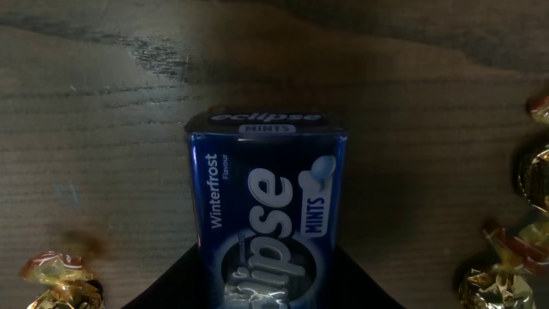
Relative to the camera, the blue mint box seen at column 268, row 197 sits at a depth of 0.067 m.
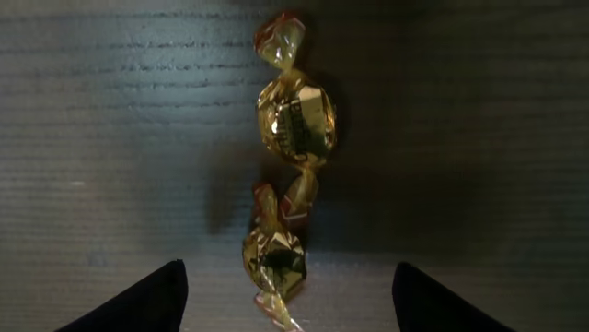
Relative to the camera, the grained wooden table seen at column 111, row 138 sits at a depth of 0.098 m.
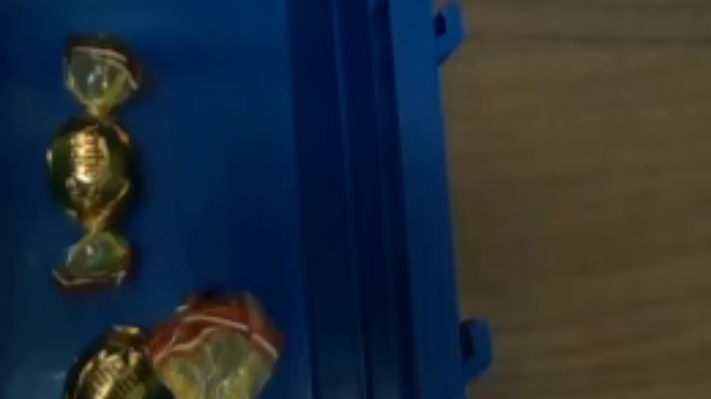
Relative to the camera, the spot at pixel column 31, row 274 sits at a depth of 0.200 m.
